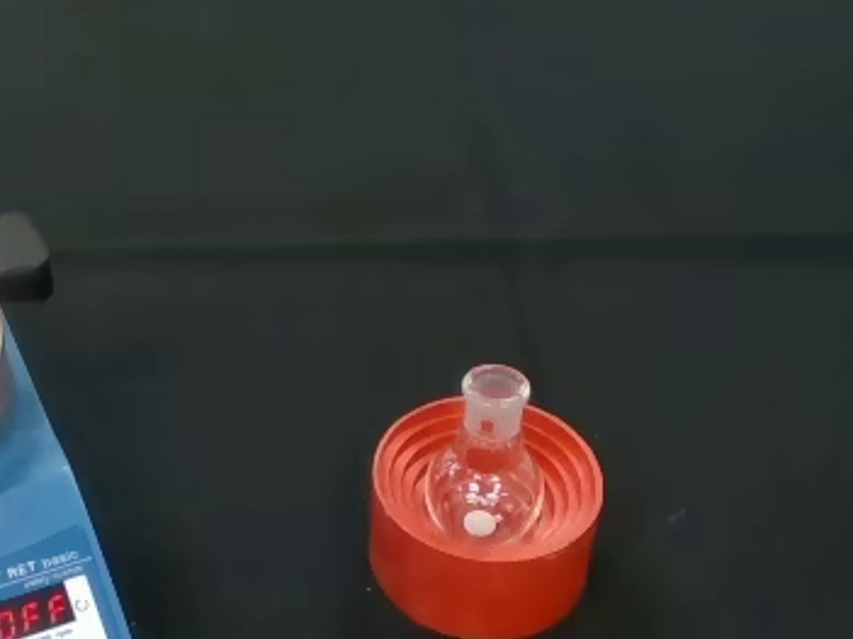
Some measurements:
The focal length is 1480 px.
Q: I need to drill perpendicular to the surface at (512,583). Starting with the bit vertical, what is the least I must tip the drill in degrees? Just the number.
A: 87
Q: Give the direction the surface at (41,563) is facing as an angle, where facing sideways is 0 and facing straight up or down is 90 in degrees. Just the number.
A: 77
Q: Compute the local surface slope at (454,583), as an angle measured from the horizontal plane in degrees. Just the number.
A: 88
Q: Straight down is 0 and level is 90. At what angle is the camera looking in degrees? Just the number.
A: 49
